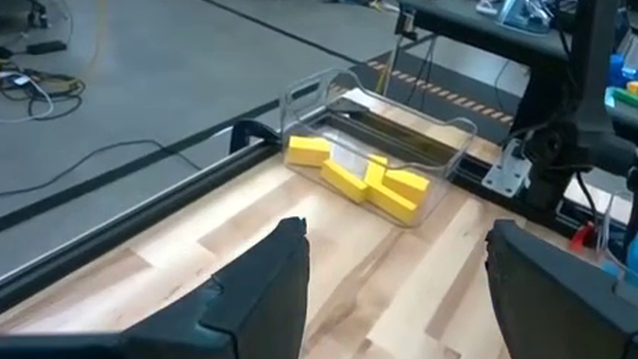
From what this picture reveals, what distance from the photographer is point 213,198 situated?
612 millimetres

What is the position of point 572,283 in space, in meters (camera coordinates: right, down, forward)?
(0.040, 0.016, 0.071)

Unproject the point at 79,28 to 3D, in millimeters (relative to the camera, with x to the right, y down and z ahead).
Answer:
(-1593, -1014, 3192)

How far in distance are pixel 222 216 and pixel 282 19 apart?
369.7cm

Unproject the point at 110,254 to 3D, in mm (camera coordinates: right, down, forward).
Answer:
(-220, 79, 515)

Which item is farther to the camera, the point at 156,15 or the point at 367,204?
the point at 156,15

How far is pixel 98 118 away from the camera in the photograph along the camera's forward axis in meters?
2.339

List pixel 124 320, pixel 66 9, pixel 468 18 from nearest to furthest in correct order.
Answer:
pixel 124 320 < pixel 468 18 < pixel 66 9

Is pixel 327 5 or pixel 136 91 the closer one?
pixel 136 91

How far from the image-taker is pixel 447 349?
468 millimetres

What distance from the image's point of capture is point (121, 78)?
2.715 m

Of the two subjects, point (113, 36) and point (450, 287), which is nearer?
point (450, 287)

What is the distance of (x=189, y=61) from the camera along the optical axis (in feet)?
9.960

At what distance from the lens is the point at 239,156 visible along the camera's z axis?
2.195 ft

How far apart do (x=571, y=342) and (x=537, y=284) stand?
0.44 inches

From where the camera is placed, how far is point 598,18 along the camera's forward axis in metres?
0.531

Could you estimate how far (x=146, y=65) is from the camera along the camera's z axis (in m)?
2.885

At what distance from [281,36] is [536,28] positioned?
2.873 m

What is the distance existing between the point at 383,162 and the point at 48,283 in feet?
1.476

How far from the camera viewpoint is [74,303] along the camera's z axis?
46.2 centimetres

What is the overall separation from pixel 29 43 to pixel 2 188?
4.696 ft

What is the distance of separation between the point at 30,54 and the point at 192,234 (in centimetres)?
281.2

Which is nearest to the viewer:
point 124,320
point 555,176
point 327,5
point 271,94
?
point 124,320
